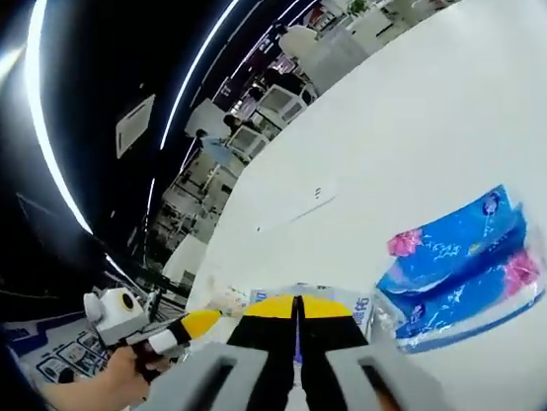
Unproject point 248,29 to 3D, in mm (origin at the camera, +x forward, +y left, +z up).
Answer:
(3854, 775, 4453)

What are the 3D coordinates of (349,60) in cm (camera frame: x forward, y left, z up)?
(101.4, -45.3, 91.4)

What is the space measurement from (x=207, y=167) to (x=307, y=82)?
144.16 inches

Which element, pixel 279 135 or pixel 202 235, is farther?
pixel 202 235

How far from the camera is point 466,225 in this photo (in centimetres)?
11.4

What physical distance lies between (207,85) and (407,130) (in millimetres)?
5910

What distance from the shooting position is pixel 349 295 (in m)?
0.18

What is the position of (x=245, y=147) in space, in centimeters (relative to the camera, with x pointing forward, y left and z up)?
(311.7, 44.3, 88.8)

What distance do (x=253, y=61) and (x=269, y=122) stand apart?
3.622ft

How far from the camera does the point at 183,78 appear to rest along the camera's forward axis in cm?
355.3

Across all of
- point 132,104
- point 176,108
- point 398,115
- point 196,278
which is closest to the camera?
point 398,115

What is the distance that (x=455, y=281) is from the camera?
0.325 ft

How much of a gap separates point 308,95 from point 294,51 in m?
0.61

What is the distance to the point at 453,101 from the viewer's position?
17.8 centimetres

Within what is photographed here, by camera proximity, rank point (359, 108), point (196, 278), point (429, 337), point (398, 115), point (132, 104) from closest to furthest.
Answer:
1. point (429, 337)
2. point (398, 115)
3. point (359, 108)
4. point (196, 278)
5. point (132, 104)

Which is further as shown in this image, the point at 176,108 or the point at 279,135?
the point at 176,108

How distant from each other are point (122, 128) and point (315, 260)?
3462 mm

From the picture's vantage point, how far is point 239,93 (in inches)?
124.68

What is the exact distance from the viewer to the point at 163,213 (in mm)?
5220

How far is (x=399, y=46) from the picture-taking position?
402 millimetres

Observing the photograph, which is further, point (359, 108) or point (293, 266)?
point (359, 108)

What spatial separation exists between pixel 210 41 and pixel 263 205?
13.997 feet

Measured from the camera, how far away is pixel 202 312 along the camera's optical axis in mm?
212
